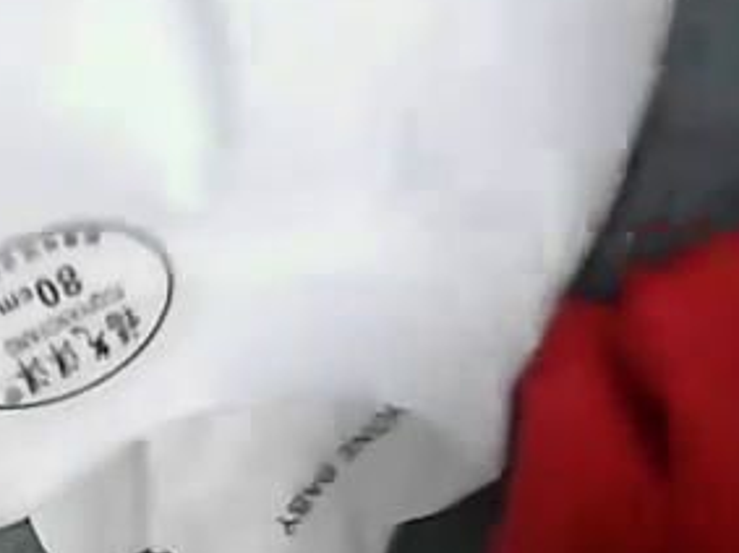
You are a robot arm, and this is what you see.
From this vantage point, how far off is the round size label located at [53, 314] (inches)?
About 6.9 inches.
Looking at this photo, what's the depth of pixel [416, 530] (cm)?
About 19.5 centimetres.
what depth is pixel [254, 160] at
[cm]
About 18.1 centimetres.
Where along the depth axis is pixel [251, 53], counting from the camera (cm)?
About 18.0 centimetres.
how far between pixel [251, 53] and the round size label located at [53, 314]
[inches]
About 1.9 inches.
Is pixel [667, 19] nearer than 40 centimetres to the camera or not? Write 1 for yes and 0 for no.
1
